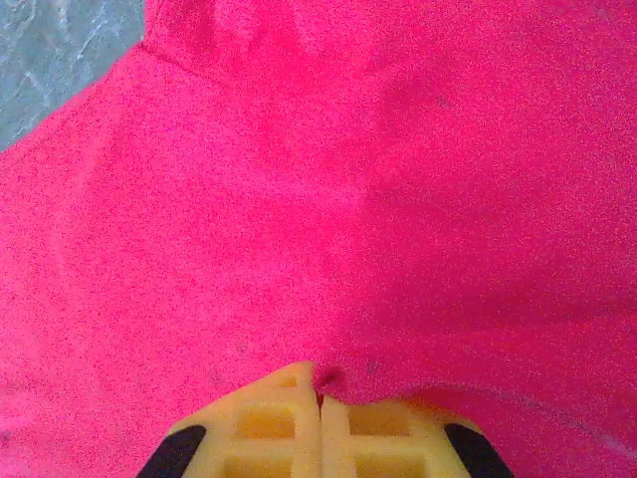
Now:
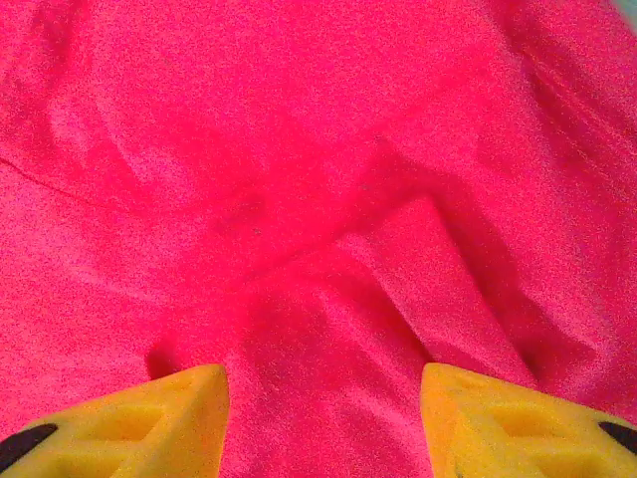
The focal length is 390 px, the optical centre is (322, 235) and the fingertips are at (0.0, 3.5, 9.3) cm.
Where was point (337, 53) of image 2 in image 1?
out of view
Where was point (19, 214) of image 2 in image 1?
[181, 119]
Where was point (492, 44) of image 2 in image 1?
out of view
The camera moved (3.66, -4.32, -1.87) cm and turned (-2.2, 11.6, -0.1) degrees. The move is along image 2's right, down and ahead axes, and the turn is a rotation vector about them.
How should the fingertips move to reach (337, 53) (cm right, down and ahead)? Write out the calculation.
Same point in image 1: out of view, so can't triangulate
Estimated depth ≈ 11.7 cm
Right of the camera = (x - centre x) * depth / focal length = (337 - 322) * 11.7 / 390 = 0.5 cm
Down from the camera = (y - centre y) * depth / focal length = (53 - 235) * 11.7 / 390 = -5.5 cm
Offset = (right, down, depth) - fingertips = (0.5, -5.5, 11.7) - (0.0, 3.5, 9.3) = (0.5, -9.0, 2.4) cm
Is that point where the fingertips would close? no
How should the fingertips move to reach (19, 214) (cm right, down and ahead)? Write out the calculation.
Same point in image 1: (181, 119)
Lens distortion: small
With the camera's turn undone = (181, 119) rotated by (2.2, -11.6, 0.1) degrees = (81, 89)
Shift in y = 89 - 214 = -125 px
Pixels from centre = 89 - 235 = -146 px
Depth = (focal length * move down - pixels from centre * move ahead) / shift = (390 * (-4.32) - (-146) * (-1.87)) / (-125) = (-1684.8 - 273.02) / (-125) = -1957.82 / (-125) = 15.7 cm
Right of the camera ≈ -12.4 cm
Down from the camera ≈ -0.9 cm
Offset = (right, down, depth) - fingertips = (-12.4, -0.9, 15.7) - (0.0, 3.5, 9.3) = (-12.4, -4.4, 6.4) cm
Is that point where the fingertips would close? no
